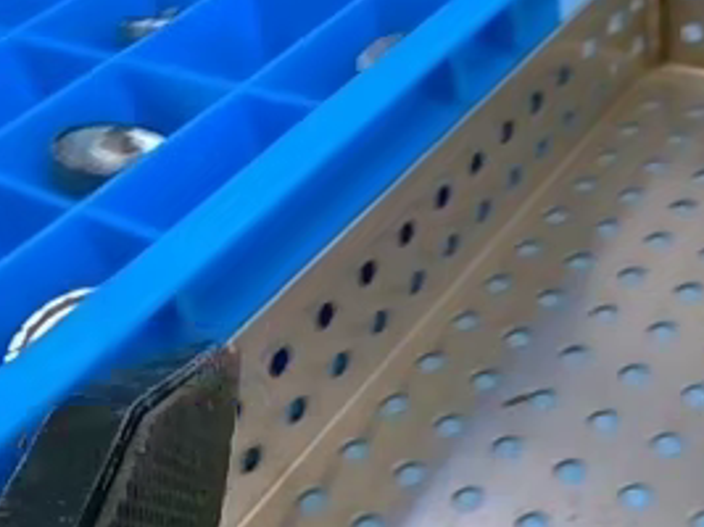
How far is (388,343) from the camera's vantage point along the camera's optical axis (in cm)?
23.1

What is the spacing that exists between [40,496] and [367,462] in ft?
0.476

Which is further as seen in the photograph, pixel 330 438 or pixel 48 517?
pixel 330 438

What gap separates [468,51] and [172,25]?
104mm

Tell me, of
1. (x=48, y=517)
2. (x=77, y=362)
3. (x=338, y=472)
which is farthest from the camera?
(x=338, y=472)

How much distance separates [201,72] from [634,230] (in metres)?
0.141

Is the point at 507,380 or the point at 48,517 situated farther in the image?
the point at 507,380

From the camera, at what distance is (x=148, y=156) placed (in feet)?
0.814

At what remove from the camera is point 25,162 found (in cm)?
28.0

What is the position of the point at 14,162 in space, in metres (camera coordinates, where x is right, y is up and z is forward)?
(-0.088, 0.026, 0.278)

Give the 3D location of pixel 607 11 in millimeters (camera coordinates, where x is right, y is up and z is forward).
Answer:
(68, 67, 274)

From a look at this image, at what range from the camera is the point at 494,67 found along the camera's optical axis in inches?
9.80

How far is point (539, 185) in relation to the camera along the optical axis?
269 millimetres

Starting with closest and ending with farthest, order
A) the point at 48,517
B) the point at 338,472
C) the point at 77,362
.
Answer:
the point at 48,517 → the point at 77,362 → the point at 338,472

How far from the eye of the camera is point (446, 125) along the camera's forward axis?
0.783 feet

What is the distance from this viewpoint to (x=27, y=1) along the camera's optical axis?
37.6 cm

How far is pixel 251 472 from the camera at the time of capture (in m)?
0.204

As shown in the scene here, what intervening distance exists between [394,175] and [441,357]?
0.042m

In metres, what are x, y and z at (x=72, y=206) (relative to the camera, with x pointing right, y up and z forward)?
(-0.063, 0.013, 0.241)

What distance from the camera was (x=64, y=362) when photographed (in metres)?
0.162

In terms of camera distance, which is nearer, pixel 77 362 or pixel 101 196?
pixel 77 362

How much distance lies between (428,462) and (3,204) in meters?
0.125

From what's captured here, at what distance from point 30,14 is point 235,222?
22.9 centimetres
